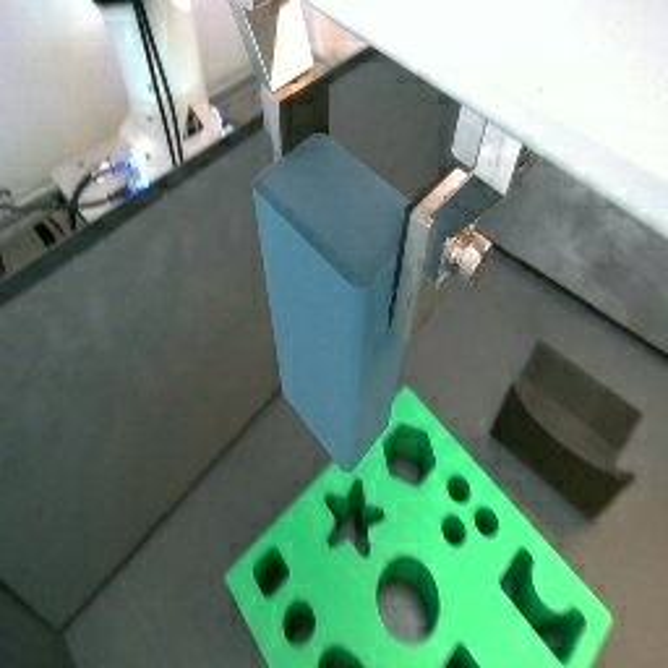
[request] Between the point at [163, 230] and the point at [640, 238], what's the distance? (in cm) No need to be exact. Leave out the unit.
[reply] 59
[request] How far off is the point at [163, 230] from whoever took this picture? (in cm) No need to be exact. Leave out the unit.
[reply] 42
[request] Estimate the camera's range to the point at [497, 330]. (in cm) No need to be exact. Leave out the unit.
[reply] 55
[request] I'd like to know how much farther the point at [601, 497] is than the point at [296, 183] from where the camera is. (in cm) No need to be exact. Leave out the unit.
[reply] 26
